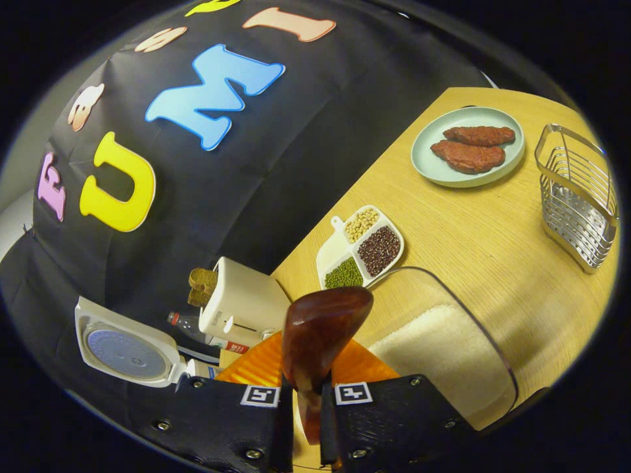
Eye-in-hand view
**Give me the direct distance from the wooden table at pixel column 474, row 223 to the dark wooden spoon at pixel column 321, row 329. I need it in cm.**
About 23.4 centimeters

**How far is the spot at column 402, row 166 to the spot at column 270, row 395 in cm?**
About 42.9 centimeters

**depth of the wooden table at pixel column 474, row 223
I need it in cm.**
About 19.8 centimeters

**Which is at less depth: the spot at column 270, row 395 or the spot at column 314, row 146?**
The spot at column 270, row 395

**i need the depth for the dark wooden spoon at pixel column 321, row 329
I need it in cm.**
About 6.6 centimeters

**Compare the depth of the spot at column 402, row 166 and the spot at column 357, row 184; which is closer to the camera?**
The spot at column 402, row 166

